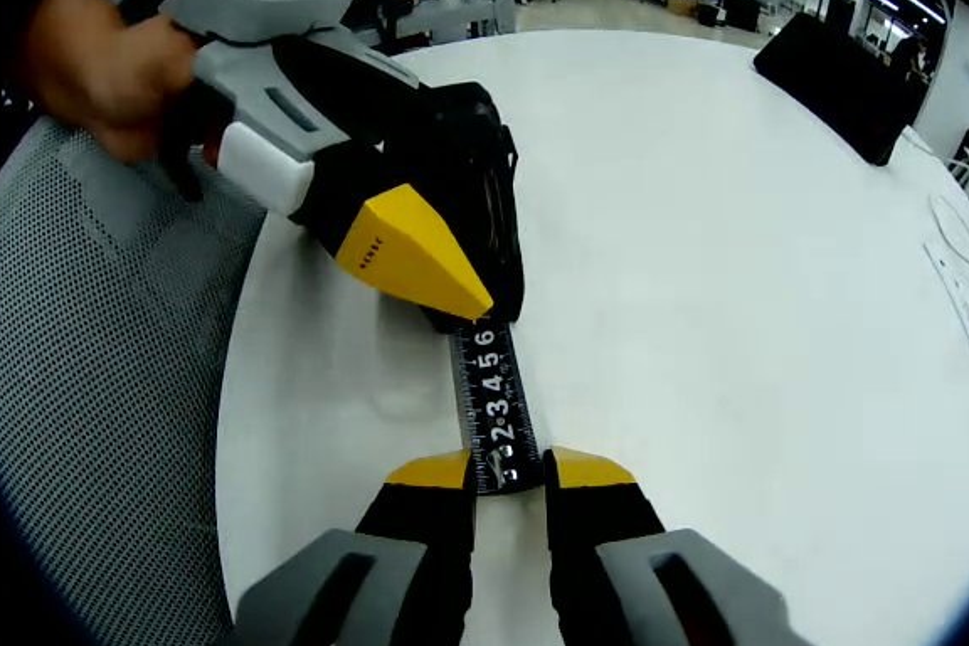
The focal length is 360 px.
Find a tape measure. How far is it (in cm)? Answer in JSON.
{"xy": [495, 421], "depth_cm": 11.8}
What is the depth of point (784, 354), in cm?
13.3
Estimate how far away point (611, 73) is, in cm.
30.4
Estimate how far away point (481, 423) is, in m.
0.118
